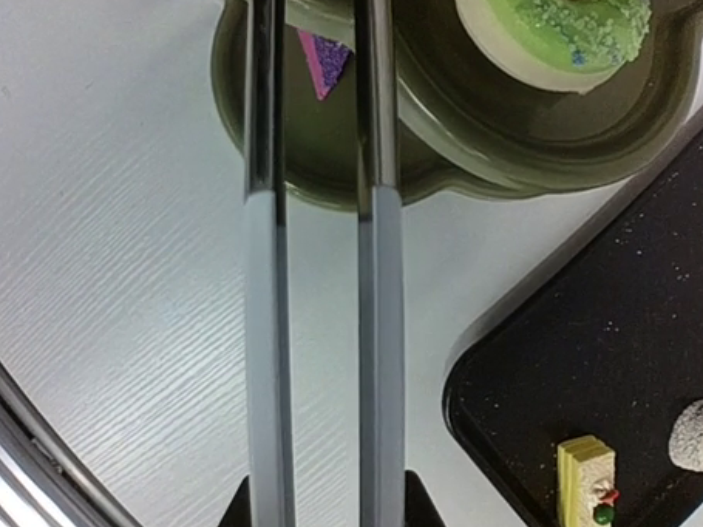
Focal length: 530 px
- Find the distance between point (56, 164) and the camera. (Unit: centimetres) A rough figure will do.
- 28 cm
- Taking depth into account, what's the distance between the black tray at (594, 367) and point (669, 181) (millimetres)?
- 137 mm
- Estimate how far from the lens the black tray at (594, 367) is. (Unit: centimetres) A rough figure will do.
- 32 cm
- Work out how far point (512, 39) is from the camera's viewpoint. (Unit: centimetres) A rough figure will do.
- 14 cm
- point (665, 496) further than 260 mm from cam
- yes
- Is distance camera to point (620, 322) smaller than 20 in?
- yes
